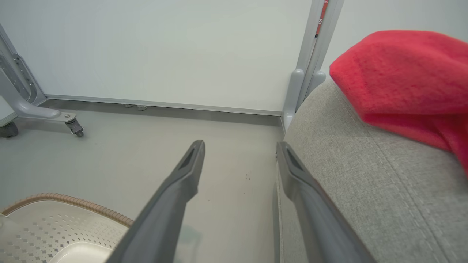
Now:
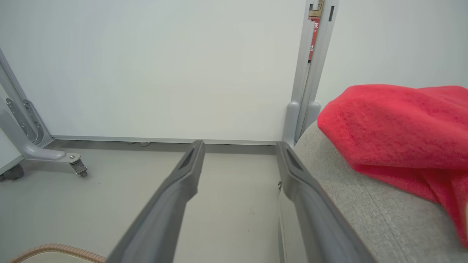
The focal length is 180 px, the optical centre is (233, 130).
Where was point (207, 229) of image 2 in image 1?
[204, 189]
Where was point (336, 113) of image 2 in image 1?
[351, 60]
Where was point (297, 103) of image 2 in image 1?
[301, 72]
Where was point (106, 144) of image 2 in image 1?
[102, 106]
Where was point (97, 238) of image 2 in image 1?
[95, 194]
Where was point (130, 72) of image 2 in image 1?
[126, 27]
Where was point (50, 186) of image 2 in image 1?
[46, 145]
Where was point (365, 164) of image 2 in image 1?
[376, 112]
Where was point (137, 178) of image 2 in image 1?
[134, 141]
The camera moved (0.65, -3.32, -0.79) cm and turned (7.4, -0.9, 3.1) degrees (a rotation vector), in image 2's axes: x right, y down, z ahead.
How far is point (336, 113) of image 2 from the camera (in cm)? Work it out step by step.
Match in image 1: (351, 60)
Lens distortion: small
With the camera's turn undone = (351, 60) rotated by (-7.4, 0.9, -3.1) degrees = (347, 79)
Shift in y = 79 - 113 = -34 px
Pixels from centre = 79 - 130 = -51 px
Depth = (focal length * move down - pixels from centre * move ahead) / shift = (180 * (-3.32) - (-51) * (-0.79)) / (-34) = (-597.6 - 40.29) / (-34) = -637.89 / (-34) = 18.8 cm
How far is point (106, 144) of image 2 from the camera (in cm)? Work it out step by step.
Match in image 1: (102, 106)
Lens distortion: small
With the camera's turn undone = (102, 106) rotated by (-7.4, 0.9, -3.1) degrees = (107, 136)
Shift in y = 136 - 144 = -8 px, too small to triangulate
Estimated depth ≈ 79.0 cm
